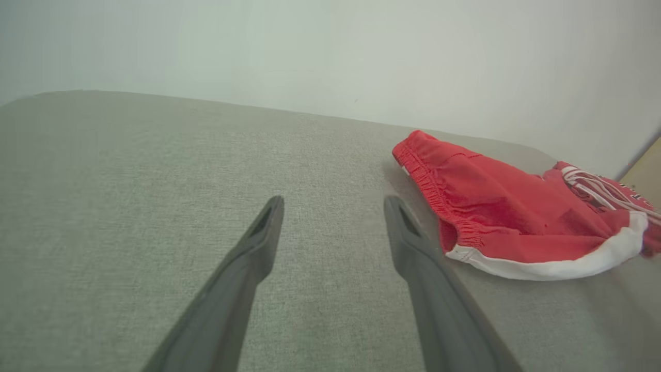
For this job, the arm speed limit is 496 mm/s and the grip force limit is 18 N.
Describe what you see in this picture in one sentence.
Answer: A crumpled red garment with white trim and pale cords lies on the right side of a plain grey surface in front of a pale wall, with two dark gripper fingers in the foreground.
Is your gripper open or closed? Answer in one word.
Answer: Open
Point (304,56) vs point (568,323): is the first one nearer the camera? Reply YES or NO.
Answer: NO
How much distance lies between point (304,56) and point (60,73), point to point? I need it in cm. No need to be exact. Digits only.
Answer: 49
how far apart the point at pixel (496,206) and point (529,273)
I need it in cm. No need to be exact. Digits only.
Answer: 6
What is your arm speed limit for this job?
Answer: 496 mm/s
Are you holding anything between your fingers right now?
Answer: No, nothing is held.
